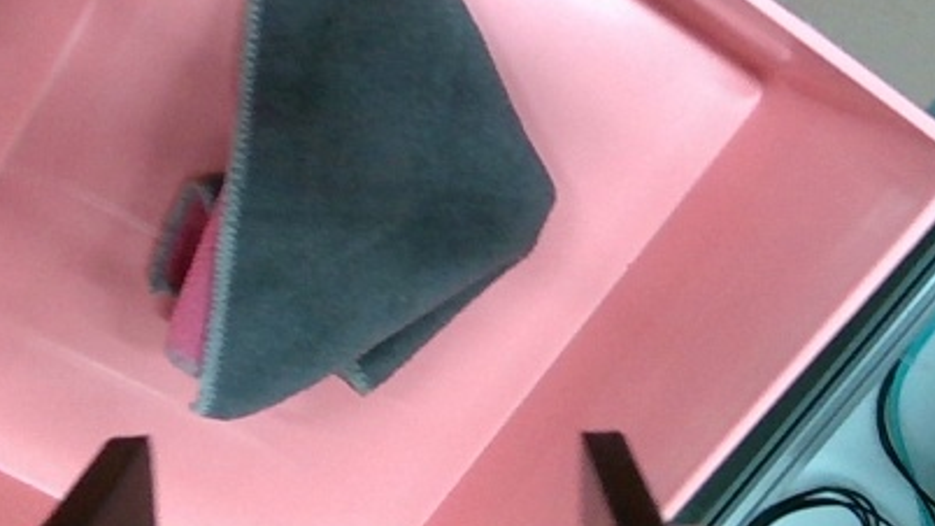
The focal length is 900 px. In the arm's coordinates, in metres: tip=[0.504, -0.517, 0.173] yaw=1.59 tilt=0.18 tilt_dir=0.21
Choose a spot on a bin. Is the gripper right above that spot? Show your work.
Bin: pixel (50, 10)
Spot straight below the gripper: (377, 176)
Offset right in the picture ≈ -0.099 m
Offset up in the picture ≈ 0.062 m
Picture right, in the arm's axes = (cos(yaw), sin(yaw)) = (cos(1.59), sin(1.59)) = (-0.019, 1.000)
Picture up, in the arm's axes = (-sin(yaw), cos(yaw)) = (-1.000, -0.019)
Move = offset right * picture right + offset up * picture up = -0.099 * (-0.019, 1.000) + 0.062 * (-1.000, -0.019) = (-0.060, -0.100) m
New position = tip + move = (0.504, -0.517) + (-0.060, -0.100) = (0.444, -0.617) m
Distance to move = sqrt((-0.060)^2 + (-0.100)^2) = 0.117 m
Lined up (within 0.02 m)? 0.117 >= 0.02, so no
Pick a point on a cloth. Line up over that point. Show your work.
Cloth: pixel (368, 185)
Spot straight below the gripper: (377, 176)
Offset right in the picture ≈ -0.002 m
Offset up in the picture ≈ -0.003 m
Picture right, in the arm's axes = (cos(yaw), sin(yaw)) = (cos(1.59), sin(1.59)) = (-0.019, 1.000)
Picture up, in the arm's axes = (-sin(yaw), cos(yaw)) = (-1.000, -0.019)
Move = offset right * picture right + offset up * picture up = -0.002 * (-0.019, 1.000) + (-0.003) * (-1.000, -0.019) = (0.003, -0.002) m
New position = tip + move = (0.504, -0.517) + (0.003, -0.002) = (0.507, -0.519) m
Distance to move = sqrt(0.003^2 + (-0.002)^2) = 0.004 m
Already lined up (within 0.02 m)? 0.004 < 0.02, so yes
